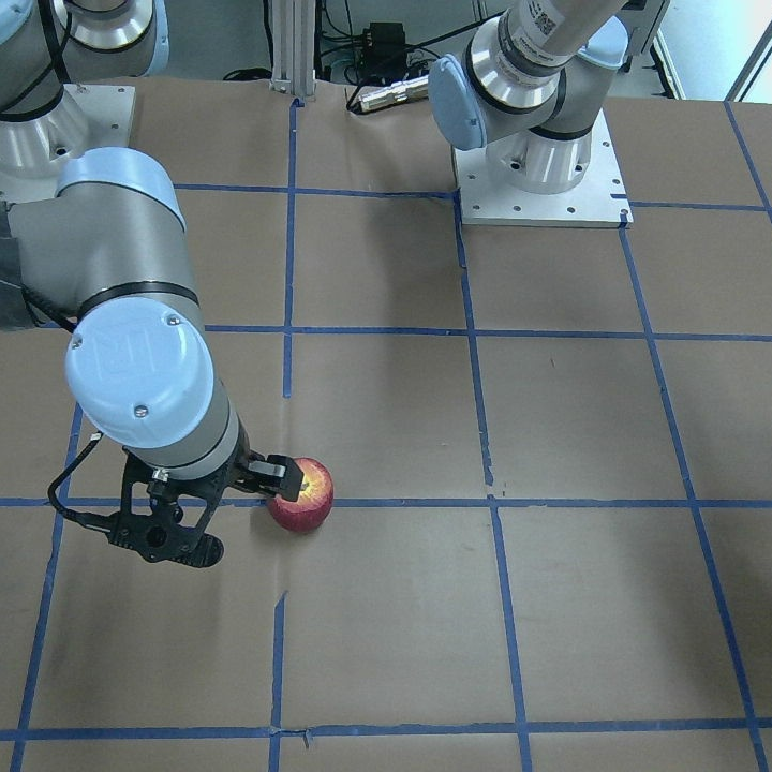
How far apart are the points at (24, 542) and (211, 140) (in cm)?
65.4
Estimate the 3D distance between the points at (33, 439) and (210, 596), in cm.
28.7
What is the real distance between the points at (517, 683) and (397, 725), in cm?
13.2
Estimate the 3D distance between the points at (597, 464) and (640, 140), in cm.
58.2
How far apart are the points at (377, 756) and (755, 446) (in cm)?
58.4
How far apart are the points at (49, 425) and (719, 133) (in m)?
1.103
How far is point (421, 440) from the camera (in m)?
0.901
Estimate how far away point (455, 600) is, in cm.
80.5
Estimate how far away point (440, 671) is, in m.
0.768
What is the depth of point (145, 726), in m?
0.732
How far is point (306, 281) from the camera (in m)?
1.005
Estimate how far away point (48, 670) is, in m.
0.751
